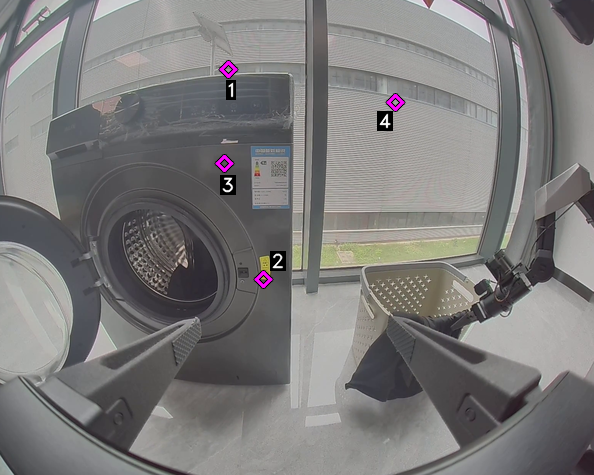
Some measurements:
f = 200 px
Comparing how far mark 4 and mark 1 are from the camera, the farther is mark 4.
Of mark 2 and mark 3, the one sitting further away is mark 2.
